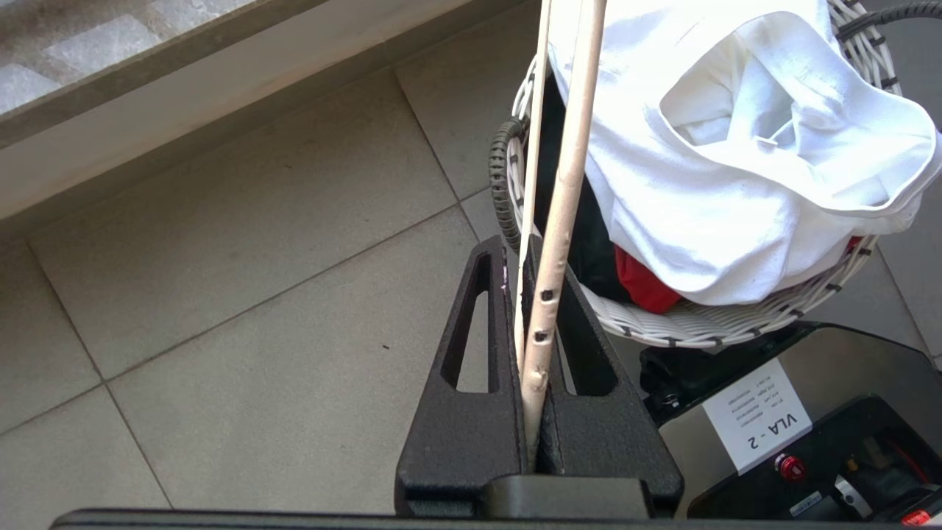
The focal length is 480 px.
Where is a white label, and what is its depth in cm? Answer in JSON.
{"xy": [756, 414], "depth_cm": 54.9}
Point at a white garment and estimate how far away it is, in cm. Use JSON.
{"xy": [760, 160], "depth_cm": 36.9}
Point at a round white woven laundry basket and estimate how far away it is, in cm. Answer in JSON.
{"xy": [695, 326], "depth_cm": 47.9}
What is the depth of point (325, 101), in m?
0.76
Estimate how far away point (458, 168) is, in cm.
78.1
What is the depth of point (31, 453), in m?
0.74
